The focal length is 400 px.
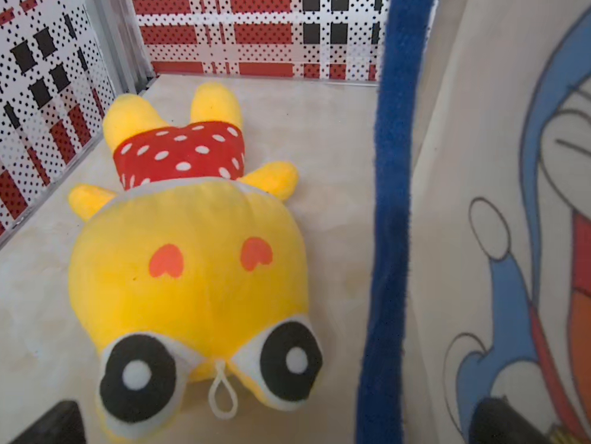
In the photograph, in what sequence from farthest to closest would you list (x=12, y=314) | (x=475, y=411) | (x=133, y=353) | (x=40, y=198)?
(x=40, y=198) > (x=12, y=314) > (x=133, y=353) > (x=475, y=411)

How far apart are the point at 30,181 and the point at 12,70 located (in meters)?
0.098

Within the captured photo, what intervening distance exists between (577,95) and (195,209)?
0.134 metres

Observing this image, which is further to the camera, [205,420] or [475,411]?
[205,420]

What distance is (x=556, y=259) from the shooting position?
112 millimetres

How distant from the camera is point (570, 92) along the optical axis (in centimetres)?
10.1

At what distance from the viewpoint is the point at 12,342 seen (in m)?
0.225

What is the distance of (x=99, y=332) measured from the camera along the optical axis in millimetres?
163

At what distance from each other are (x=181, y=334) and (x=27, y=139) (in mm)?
320

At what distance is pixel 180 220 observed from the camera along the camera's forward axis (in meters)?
0.166

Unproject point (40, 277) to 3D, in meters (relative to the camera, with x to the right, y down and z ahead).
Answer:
(-0.168, 0.034, 0.256)

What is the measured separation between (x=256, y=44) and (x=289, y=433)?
15.76 inches

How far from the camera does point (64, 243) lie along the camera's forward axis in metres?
0.275

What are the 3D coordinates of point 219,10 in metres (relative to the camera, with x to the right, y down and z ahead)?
(-0.088, -0.228, 0.441)

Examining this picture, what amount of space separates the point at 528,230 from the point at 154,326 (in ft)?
0.440

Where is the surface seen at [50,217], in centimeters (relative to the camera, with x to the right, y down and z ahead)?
(-18.7, -0.4, 29.4)

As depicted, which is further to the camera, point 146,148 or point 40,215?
point 40,215

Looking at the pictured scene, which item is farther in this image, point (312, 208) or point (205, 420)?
point (312, 208)

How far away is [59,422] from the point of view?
85 millimetres

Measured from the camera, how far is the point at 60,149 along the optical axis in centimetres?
40.6

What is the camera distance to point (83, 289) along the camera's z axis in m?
0.166

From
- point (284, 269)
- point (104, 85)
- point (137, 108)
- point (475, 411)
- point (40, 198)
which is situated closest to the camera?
point (475, 411)

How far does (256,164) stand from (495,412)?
10.28 inches
